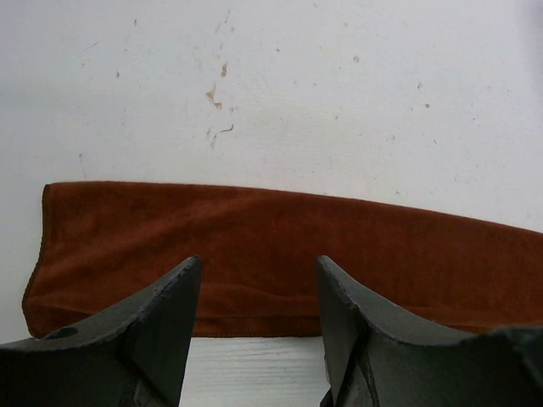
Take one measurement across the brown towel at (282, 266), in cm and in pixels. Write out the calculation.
Actual span ≈ 14.4 cm
Edges: (282, 192), (283, 335)
Span in the image = sqrt((283 - 282)^2 + (335 - 192)^2) = 143 px
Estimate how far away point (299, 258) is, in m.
0.340
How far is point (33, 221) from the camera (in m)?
0.291
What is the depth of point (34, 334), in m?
0.275
